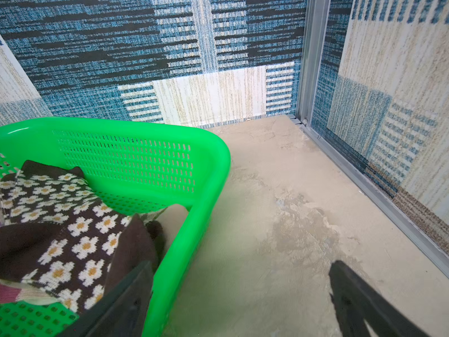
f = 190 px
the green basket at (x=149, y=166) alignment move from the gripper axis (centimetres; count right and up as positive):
-13.4, -3.4
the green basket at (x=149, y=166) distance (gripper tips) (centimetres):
22.9
